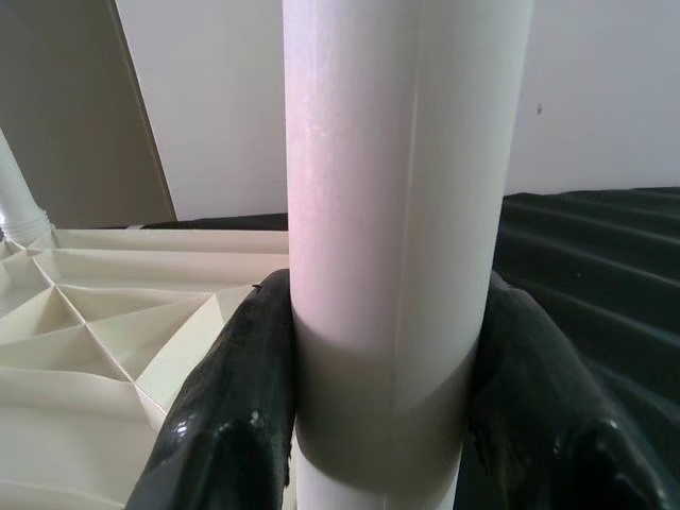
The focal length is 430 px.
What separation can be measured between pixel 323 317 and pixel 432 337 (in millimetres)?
17

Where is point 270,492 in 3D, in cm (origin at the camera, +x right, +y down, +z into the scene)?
(-1.0, 3.5, 6.1)

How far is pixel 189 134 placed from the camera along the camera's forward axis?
582 millimetres

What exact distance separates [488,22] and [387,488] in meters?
0.075

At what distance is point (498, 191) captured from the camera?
0.215 ft

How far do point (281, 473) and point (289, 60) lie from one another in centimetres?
6.1

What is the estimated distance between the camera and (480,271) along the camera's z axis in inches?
2.62

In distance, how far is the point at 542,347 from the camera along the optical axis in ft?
0.206

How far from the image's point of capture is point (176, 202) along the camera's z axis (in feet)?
2.019

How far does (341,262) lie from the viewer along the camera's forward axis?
2.49 inches

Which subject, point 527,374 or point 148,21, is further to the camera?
point 148,21

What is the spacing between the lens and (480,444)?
7.0cm

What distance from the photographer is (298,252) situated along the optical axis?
0.070m

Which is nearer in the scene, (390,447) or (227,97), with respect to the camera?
(390,447)

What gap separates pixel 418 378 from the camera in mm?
67

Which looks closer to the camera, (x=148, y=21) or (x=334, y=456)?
(x=334, y=456)

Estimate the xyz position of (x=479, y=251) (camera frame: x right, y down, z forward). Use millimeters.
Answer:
(21, 0, 65)

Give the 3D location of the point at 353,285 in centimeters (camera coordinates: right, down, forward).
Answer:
(0.2, 0.5, 6.3)

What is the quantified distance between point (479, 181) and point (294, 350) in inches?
1.65
